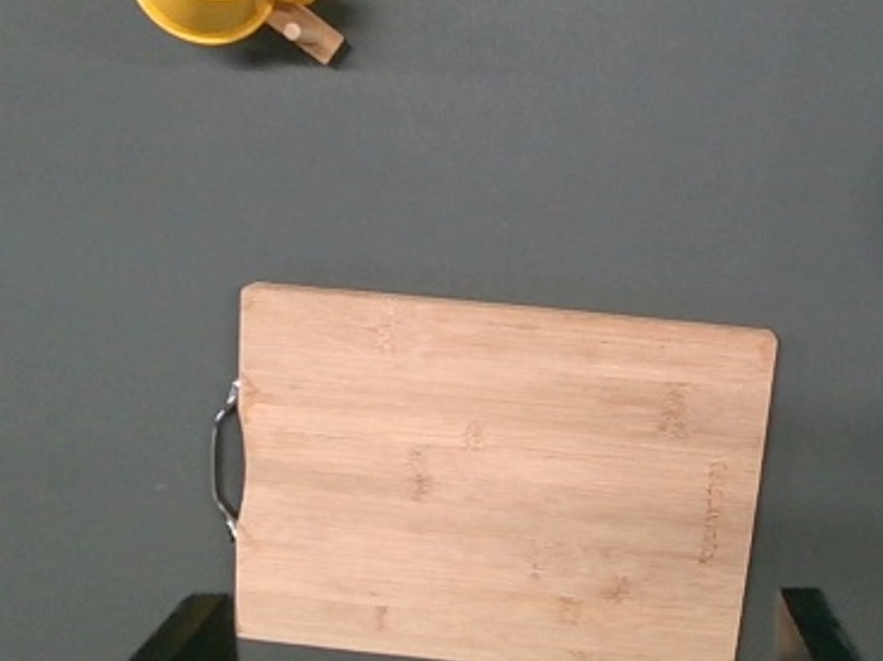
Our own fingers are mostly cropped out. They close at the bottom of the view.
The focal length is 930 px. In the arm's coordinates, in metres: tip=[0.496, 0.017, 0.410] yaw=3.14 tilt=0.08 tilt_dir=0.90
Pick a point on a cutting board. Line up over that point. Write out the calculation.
Cutting board: at (490, 483)
Going straight down, the gripper lands at: (583, 301)
Gap right in the picture: about -0.062 m
Gap up in the picture: about -0.114 m
Picture right, in the arm's axes = (cos(yaw), sin(yaw)) = (cos(3.14), sin(3.14)) = (-1.000, 0.002)
Picture up, in the arm's axes = (-sin(yaw), cos(yaw)) = (-0.002, -1.000)
Move = gap right * picture right + gap up * picture up = -0.062 * (-1.000, 0.002) + (-0.114) * (-0.002, -1.000) = (0.062, 0.114) m
Target = tip + move = (0.496, 0.017) + (0.062, 0.114) = (0.558, 0.131) m
Length of the move = sqrt(0.062^2 + 0.114^2) = 0.130 m
Lined up to begin with (within 0.02 m)? 0.130 >= 0.02, so no
